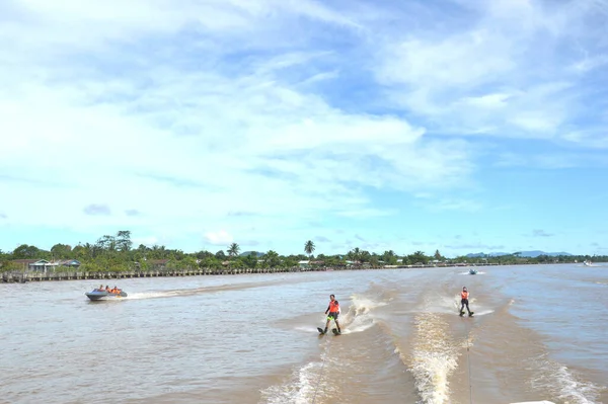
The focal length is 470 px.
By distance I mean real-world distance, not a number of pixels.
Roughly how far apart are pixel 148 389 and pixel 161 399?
3.62ft

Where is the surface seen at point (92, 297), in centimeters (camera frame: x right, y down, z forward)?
(-1876, 846, 4175)

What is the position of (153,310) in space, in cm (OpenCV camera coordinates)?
(-1071, 772, 3347)

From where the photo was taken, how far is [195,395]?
1217 cm

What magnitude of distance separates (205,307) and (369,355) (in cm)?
2098

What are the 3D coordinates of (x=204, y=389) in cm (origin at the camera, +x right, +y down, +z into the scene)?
(-269, 506, 1270)

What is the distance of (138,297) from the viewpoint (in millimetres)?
46219

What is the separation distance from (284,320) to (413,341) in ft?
33.5

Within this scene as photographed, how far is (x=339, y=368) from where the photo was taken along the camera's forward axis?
15.0m

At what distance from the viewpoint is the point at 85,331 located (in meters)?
23.3

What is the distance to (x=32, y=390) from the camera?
1285 cm

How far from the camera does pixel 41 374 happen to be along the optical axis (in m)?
14.5

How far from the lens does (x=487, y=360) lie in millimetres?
15359

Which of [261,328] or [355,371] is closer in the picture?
[355,371]

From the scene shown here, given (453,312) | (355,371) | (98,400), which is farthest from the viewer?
(453,312)

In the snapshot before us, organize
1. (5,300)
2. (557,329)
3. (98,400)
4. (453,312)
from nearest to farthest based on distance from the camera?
(98,400), (557,329), (453,312), (5,300)

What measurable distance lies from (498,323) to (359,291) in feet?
97.7

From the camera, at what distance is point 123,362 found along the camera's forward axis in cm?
1597

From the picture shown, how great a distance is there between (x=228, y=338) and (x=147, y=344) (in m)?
3.42

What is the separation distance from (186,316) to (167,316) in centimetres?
125

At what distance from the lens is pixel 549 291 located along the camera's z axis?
47312 millimetres

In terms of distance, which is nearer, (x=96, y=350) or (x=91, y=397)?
(x=91, y=397)

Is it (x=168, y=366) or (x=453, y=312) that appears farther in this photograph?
(x=453, y=312)
